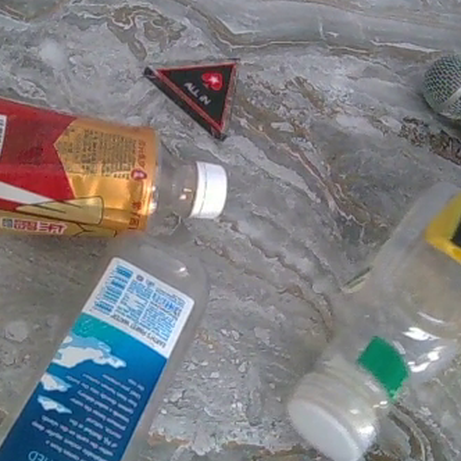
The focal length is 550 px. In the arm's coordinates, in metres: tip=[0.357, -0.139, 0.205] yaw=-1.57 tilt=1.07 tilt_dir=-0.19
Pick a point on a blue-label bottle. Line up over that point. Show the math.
Blue-label bottle: pixel (100, 374)
Where the gripper would land: (106, 448)
Error right in the image: about -0.006 m
Error up in the image: about 0.025 m
Image right, in the arm's axes = (cos(yaw), sin(yaw)) = (cos(-1.57), sin(-1.57)) = (0.001, -1.000)
Image up, in the arm's axes = (-sin(yaw), cos(yaw)) = (1.000, 0.001)
Move = error right * image right + error up * image up = -0.006 * (0.001, -1.000) + 0.025 * (1.000, 0.001) = (0.025, 0.006) m
New position = tip + move = (0.357, -0.139) + (0.025, 0.006) = (0.382, -0.133) m
Length of the move = sqrt(0.025^2 + 0.006^2) = 0.026 m
Lined up before moving (within 0.02 m)? 0.026 >= 0.02, so no
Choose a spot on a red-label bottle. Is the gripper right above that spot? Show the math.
Red-label bottle: pixel (54, 183)
Where the gripper would land: (106, 448)
Error right in the image: about -0.036 m
Error up in the image: about 0.103 m
Image right, in the arm's axes = (cos(yaw), sin(yaw)) = (cos(-1.57), sin(-1.57)) = (0.001, -1.000)
Image up, in the arm's axes = (-sin(yaw), cos(yaw)) = (1.000, 0.001)
Move = error right * image right + error up * image up = -0.036 * (0.001, -1.000) + 0.103 * (1.000, 0.001) = (0.103, 0.036) m
New position = tip + move = (0.357, -0.139) + (0.103, 0.036) = (0.460, -0.103) m
Length of the move = sqrt(0.103^2 + 0.036^2) = 0.109 m
Lined up (within 0.02 m)? 0.109 >= 0.02, so no
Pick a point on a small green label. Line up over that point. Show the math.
Small green label: pixel (382, 365)
Where the gripper would land: (106, 448)
Error right in the image: about 0.121 m
Error up in the image: about 0.038 m
Image right, in the arm's axes = (cos(yaw), sin(yaw)) = (cos(-1.57), sin(-1.57)) = (0.001, -1.000)
Image up, in the arm's axes = (-sin(yaw), cos(yaw)) = (1.000, 0.001)
Move = error right * image right + error up * image up = 0.121 * (0.001, -1.000) + 0.038 * (1.000, 0.001) = (0.038, -0.121) m
New position = tip + move = (0.357, -0.139) + (0.038, -0.121) = (0.395, -0.260) m
Length of the move = sqrt(0.038^2 + (-0.121)^2) = 0.127 m
Lined up before moving (within 0.02 m)? 0.127 >= 0.02, so no
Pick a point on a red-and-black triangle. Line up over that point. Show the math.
Red-and-black triangle: pixel (197, 90)
Where the gripper would land: (106, 448)
Error right in the image: about 0.039 m
Error up in the image: about 0.213 m
Image right, in the arm's axes = (cos(yaw), sin(yaw)) = (cos(-1.57), sin(-1.57)) = (0.001, -1.000)
Image up, in the arm's axes = (-sin(yaw), cos(yaw)) = (1.000, 0.001)
Move = error right * image right + error up * image up = 0.039 * (0.001, -1.000) + 0.213 * (1.000, 0.001) = (0.213, -0.039) m
New position = tip + move = (0.357, -0.139) + (0.213, -0.039) = (0.570, -0.178) m
Length of the move = sqrt(0.213^2 + (-0.039)^2) = 0.217 m
Lined up before moving (within 0.02 m)? 0.217 >= 0.02, so no
